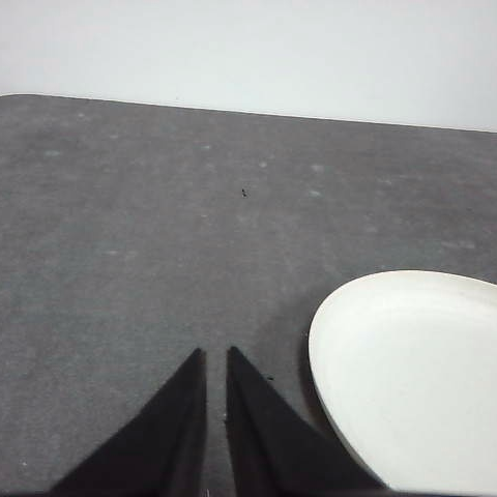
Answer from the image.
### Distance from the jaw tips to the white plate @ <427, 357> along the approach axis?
Estimated 6.1 in.

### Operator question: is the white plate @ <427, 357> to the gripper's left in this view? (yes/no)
No

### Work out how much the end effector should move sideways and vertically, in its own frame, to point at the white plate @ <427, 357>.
Move 5.3 in right and 4.0 in down.

